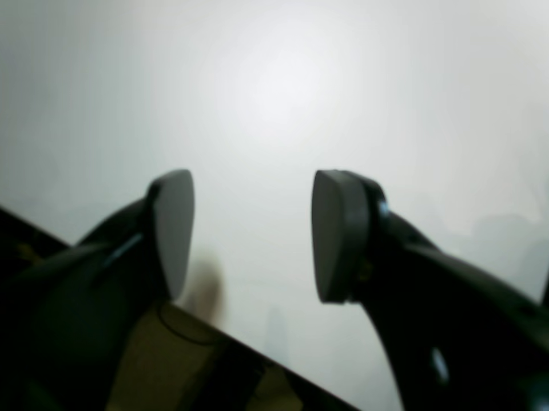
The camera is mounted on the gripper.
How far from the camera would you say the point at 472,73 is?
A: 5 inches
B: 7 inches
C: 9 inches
C
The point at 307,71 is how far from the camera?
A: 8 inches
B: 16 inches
A
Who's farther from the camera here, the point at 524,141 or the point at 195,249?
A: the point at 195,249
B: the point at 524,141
B
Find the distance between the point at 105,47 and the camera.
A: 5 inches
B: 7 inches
B
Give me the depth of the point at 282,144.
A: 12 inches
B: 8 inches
B
